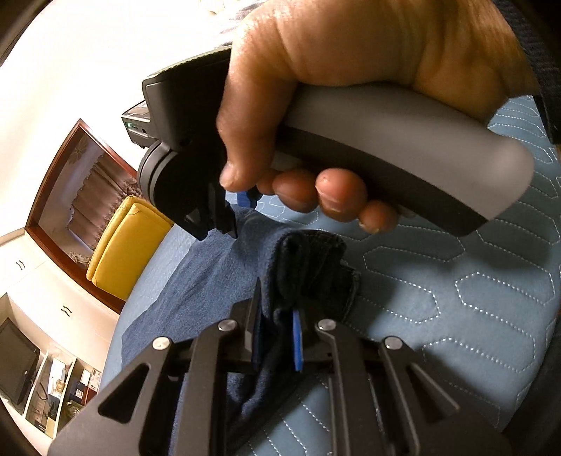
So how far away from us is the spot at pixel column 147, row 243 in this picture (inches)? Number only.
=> 57.3
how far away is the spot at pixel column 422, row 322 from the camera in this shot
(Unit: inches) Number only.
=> 2.9
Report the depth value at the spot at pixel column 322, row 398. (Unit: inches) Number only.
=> 3.2
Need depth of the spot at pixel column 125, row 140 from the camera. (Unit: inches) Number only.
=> 65.5
